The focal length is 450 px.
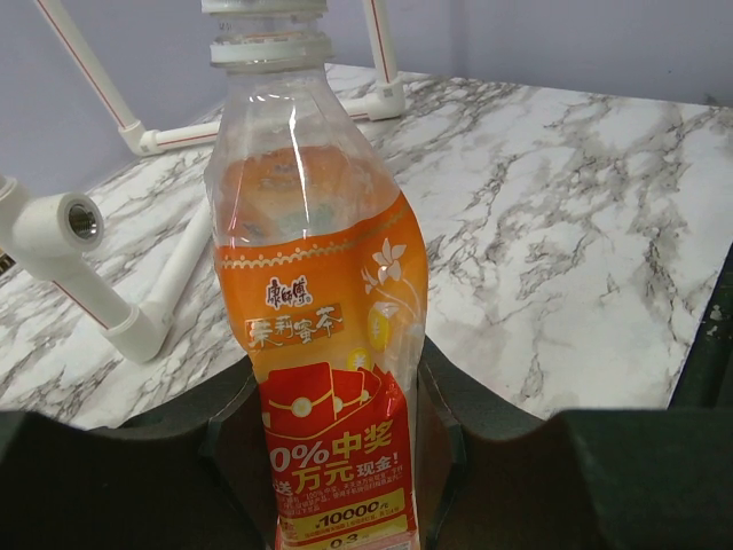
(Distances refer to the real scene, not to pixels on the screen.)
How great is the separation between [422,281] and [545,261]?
11.21 inches

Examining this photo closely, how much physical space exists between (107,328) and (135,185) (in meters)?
0.34

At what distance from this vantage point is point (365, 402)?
0.10m

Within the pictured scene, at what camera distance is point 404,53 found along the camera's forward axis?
72.0 centimetres

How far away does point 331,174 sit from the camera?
0.10 meters

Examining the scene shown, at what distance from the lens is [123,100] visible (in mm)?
617

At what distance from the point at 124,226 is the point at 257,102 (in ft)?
1.71

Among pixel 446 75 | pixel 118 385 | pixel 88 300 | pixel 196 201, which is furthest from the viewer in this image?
pixel 446 75

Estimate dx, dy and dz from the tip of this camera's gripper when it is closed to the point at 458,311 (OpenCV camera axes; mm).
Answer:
(77, 5, 206)

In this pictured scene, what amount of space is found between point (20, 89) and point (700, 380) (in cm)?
75.2

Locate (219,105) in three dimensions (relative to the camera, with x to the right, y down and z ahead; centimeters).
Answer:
(-25.5, -29.5, 75.4)

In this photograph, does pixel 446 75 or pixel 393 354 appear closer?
pixel 393 354

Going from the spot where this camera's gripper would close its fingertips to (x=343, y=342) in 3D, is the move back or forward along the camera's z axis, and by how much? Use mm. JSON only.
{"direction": "back", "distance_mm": 47}

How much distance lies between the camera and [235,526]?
0.264ft

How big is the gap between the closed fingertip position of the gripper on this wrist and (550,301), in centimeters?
24.3

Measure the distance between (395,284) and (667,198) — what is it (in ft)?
1.26

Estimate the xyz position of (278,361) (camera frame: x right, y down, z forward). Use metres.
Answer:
(-0.020, 0.018, 0.098)

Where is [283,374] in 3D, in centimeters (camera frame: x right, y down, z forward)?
(-1.9, 2.1, 9.9)

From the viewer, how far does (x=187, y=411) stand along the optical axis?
0.08 meters

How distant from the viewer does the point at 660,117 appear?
18.75 inches

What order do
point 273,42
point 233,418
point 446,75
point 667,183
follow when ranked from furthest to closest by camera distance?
1. point 446,75
2. point 667,183
3. point 273,42
4. point 233,418

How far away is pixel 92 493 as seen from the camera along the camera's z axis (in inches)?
1.76

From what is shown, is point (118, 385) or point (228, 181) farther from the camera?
point (118, 385)

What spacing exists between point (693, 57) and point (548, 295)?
1.236 ft

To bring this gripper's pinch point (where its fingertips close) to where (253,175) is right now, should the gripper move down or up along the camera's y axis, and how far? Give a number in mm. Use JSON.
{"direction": "up", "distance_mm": 42}

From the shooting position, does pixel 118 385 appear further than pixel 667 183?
No

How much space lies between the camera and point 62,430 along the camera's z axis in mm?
40
